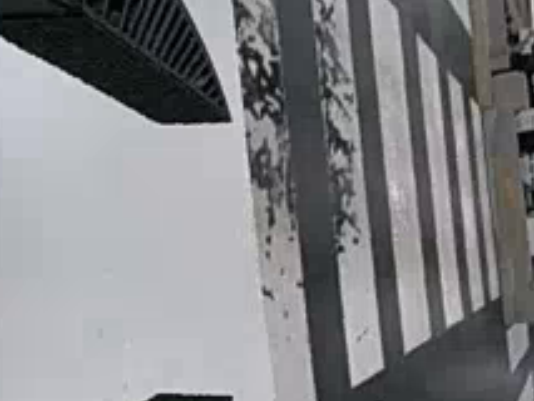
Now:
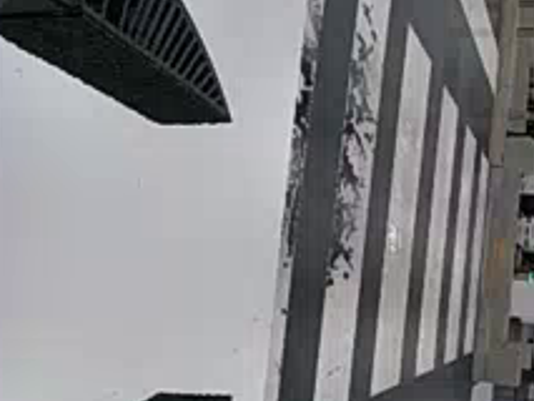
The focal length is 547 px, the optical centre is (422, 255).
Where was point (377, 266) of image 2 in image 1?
[385, 227]
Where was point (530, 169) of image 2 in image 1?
[522, 105]
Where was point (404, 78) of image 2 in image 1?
[373, 32]
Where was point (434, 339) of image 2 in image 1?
[458, 289]
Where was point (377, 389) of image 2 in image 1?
[410, 346]
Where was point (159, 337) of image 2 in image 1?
[137, 277]
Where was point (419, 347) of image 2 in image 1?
[445, 299]
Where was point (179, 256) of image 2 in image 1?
[140, 197]
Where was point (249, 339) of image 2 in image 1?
[238, 277]
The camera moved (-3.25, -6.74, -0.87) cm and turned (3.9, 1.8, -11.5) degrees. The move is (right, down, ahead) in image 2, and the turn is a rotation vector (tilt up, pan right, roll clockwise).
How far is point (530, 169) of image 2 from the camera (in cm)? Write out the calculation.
Same point in image 1: (522, 105)
Lens distortion: small
Corrected for the turn = (522, 105) rotated by (-3.9, -1.8, 11.5) degrees = (527, 165)
Disparity in y = 165 - 169 = -4 px, too small to triangulate
Estimated depth ≈ 684.0 cm
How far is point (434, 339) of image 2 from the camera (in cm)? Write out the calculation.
Same point in image 1: (458, 289)
Lens distortion: small
Corrected for the turn = (458, 289) rotated by (-3.9, -1.8, 11.5) degrees = (430, 331)
Disparity in y = 331 - 339 = -8 px, too small to triangulate
Estimated depth ≈ 454.7 cm
